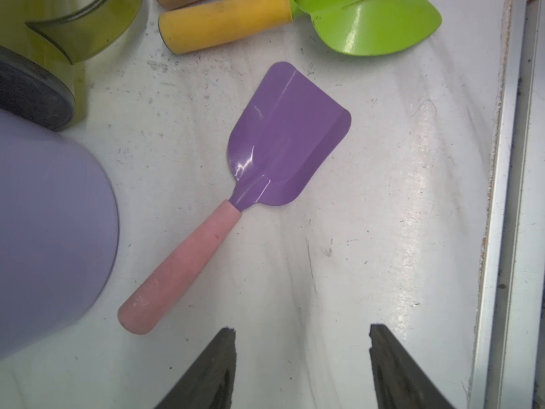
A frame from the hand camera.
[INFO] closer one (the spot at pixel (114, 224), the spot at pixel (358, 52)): The spot at pixel (358, 52).
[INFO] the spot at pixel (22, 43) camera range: 14.5 cm.
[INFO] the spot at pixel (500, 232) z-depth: 14.9 cm.
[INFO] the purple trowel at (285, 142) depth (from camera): 17.2 cm.
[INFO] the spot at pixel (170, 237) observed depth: 19.0 cm.
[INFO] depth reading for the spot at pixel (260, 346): 17.2 cm.
